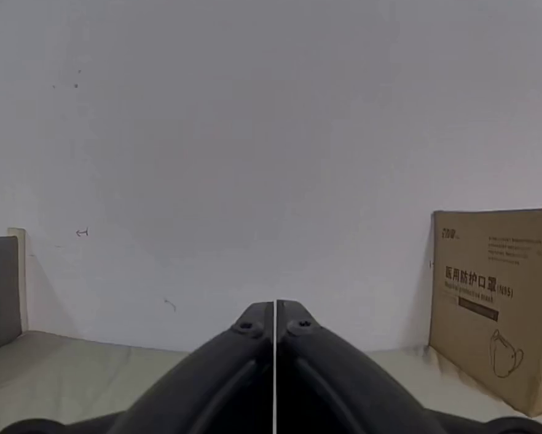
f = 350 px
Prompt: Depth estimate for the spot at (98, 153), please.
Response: Around 113.6 centimetres.

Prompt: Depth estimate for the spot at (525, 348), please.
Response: Around 66.8 centimetres.

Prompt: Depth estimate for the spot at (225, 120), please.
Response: Around 116.1 centimetres.

